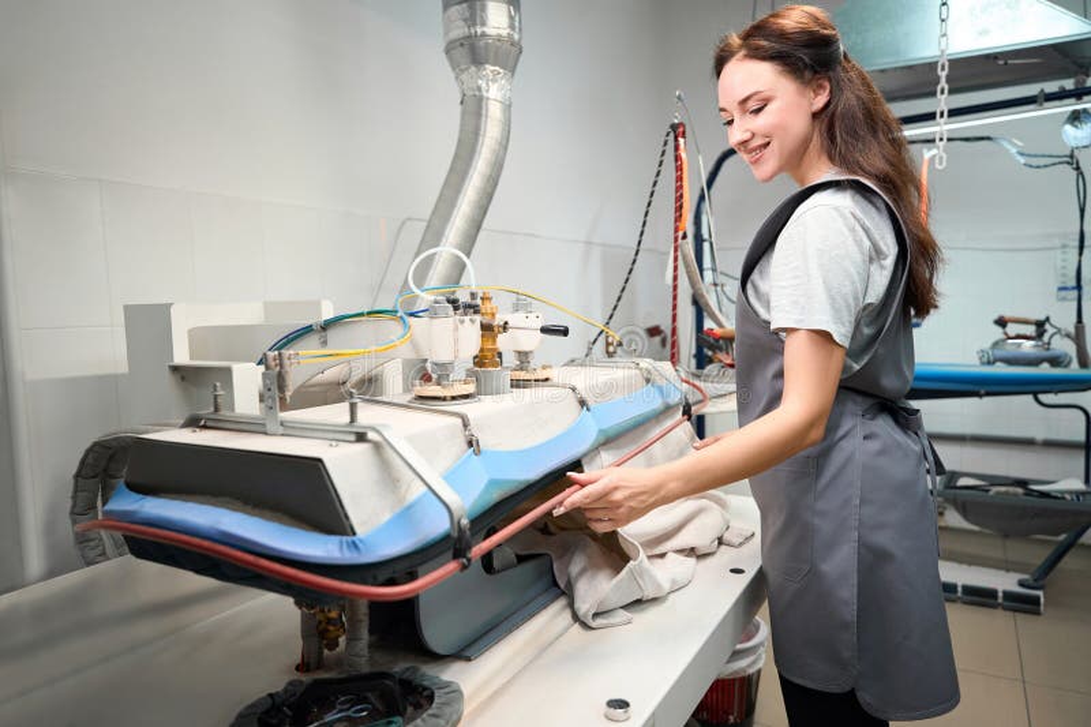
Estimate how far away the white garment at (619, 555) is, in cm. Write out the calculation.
Opposite edges: (511, 549), (729, 516)
Real span ≈ 35.9 cm
Span in pixels = sqrt((729 - 511)^2 + (549 - 516)^2) = 220 px
Focal length ≈ 680 px
Depth = focal length * real span / span in pixels = 680 * 35.9 / 220 = 111.0 cm
